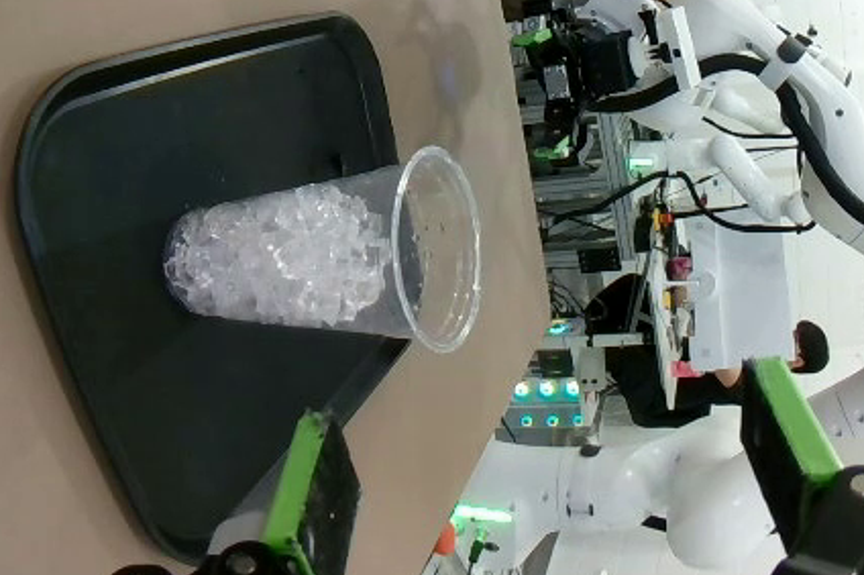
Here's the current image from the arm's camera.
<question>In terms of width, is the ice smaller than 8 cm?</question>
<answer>yep</answer>
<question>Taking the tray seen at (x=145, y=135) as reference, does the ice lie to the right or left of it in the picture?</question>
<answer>right</answer>
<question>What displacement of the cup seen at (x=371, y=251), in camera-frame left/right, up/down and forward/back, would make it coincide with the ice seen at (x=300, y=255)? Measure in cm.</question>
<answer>left: 3.6 cm, down: 0.3 cm and forward: 1.5 cm</answer>
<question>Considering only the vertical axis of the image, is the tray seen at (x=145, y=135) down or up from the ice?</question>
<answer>up</answer>
